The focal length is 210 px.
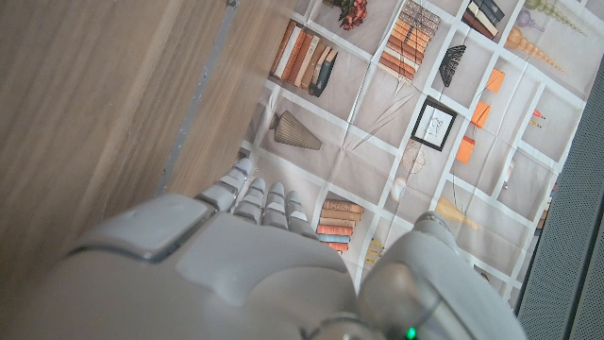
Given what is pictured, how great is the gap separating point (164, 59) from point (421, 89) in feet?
1.924

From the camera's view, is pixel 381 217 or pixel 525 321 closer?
pixel 381 217

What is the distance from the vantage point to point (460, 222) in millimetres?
580

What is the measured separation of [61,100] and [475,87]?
77.0cm

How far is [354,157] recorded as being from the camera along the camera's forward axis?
54.5 cm

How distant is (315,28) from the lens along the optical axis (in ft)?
1.726

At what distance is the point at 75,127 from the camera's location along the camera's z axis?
0.119m

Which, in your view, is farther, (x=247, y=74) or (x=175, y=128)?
(x=247, y=74)

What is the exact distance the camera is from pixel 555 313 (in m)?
0.980

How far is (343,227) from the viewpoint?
54.8 cm

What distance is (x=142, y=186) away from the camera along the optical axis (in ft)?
0.648

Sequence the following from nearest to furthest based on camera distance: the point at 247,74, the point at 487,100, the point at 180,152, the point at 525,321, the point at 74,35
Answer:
1. the point at 74,35
2. the point at 180,152
3. the point at 247,74
4. the point at 487,100
5. the point at 525,321

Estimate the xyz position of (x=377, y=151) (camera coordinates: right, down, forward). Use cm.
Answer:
(18.7, -6.2, 55.0)

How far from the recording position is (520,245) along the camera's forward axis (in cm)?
60.0

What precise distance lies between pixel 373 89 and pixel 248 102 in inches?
12.64

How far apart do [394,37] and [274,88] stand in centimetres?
33.8

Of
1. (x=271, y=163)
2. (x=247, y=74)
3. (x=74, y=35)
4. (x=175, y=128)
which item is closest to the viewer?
(x=74, y=35)

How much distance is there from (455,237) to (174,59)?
705mm

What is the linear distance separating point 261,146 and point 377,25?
16.38 inches

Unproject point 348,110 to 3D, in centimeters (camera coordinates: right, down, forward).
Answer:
(11.0, -16.0, 54.0)

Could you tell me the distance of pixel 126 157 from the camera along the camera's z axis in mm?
165

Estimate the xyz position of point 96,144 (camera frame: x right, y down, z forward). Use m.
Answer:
(-0.136, -0.019, 0.136)
